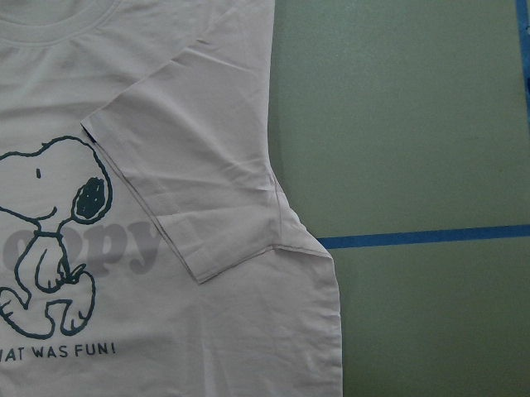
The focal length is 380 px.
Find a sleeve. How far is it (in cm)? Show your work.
Pixel: (183, 136)
Endpoints: (176, 56), (222, 270)
Apparent span = √((222 - 176)² + (270 - 56)²) = 219 px
Physical span ≈ 19.3 cm
Distance = focal length · physical span / apparent span = 380 · 19.3 / 219 = 33.5 cm
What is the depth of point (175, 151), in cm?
33.1
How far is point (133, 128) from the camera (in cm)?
33.3
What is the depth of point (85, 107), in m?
0.34
